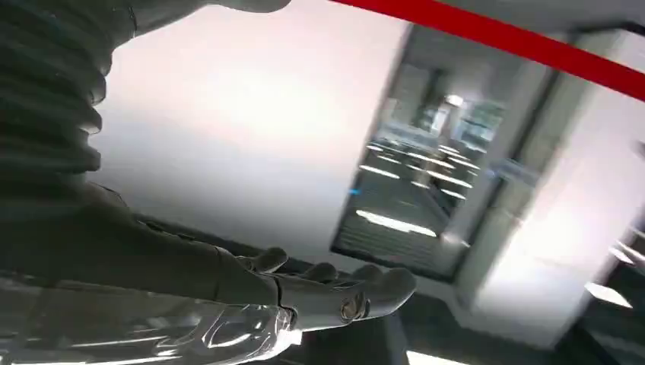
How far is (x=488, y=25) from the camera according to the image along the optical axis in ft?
2.054

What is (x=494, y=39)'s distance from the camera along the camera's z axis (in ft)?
2.089

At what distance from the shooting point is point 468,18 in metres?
0.618
